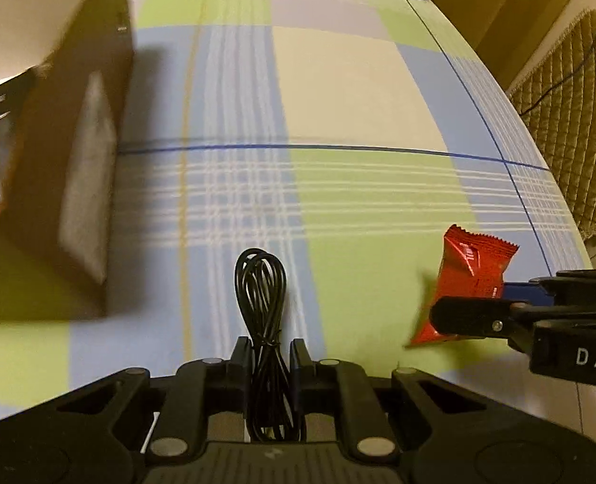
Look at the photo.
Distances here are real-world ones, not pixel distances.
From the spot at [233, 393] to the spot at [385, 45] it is 0.40 meters.
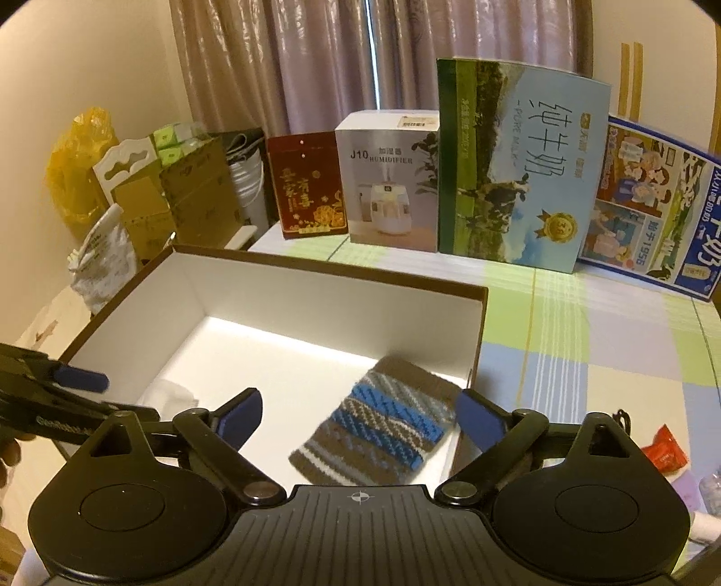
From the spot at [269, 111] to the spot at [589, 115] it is 1.29 meters.
